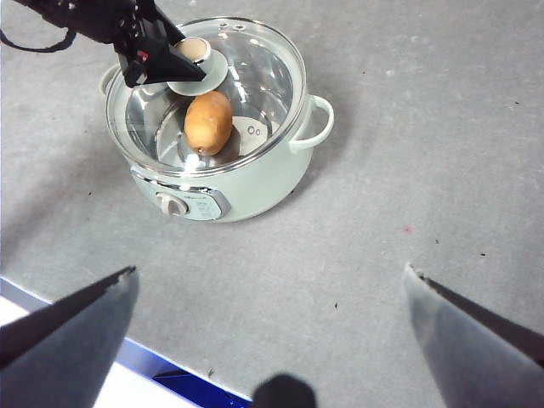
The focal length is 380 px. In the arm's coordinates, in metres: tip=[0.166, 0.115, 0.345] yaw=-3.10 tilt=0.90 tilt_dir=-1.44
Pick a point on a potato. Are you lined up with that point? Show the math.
Potato: pixel (208, 123)
Spot straight below the gripper: (308, 378)
Error right in the picture ≈ -0.108 m
Error up in the picture ≈ 0.271 m
Picture right, in the arm's axes = (cos(yaw), sin(yaw)) = (cos(-3.10), sin(-3.10)) = (-0.999, -0.042)
Picture up, in the arm's axes = (-sin(yaw), cos(yaw)) = (0.042, -0.999)
Move = error right × picture right + error up × picture up = -0.108 × (-0.999, -0.042) + 0.271 × (0.042, -0.999) = (0.119, -0.266) m
Target = tip + move = (0.166, 0.115) + (0.119, -0.266) = (0.285, -0.151) m
Distance to move = √(0.119² + (-0.266)²) = 0.291 m
Lined up (within 0.02 m)? 0.291 ≥ 0.02, so no
